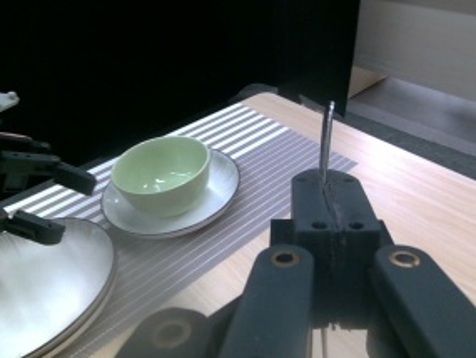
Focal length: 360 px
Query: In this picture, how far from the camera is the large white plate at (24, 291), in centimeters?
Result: Approximately 39.0 centimeters
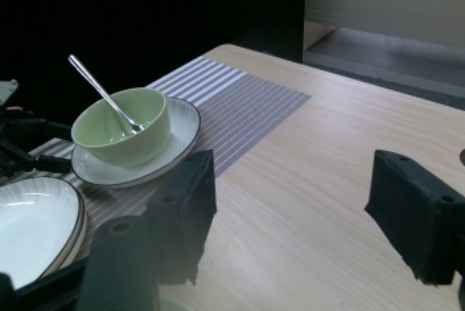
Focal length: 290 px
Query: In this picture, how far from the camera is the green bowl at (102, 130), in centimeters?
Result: Approximately 39.8 centimeters
